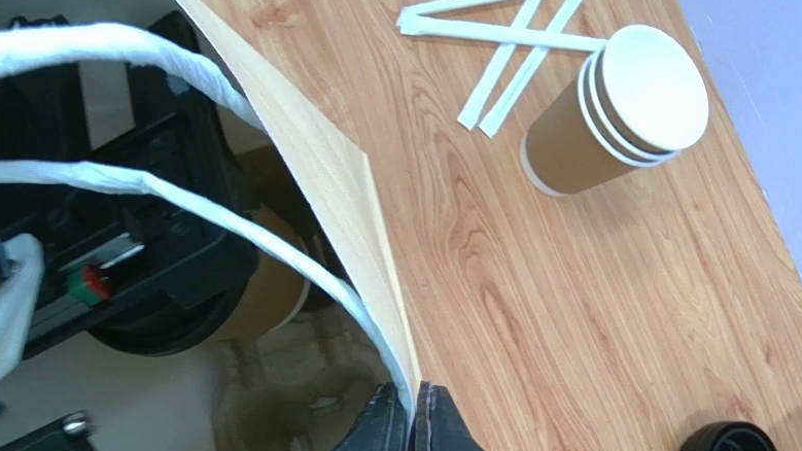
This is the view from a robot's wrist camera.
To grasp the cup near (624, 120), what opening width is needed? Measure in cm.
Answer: 7.7cm
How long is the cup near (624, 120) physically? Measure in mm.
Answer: 135mm
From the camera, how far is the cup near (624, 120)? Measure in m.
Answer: 0.414m
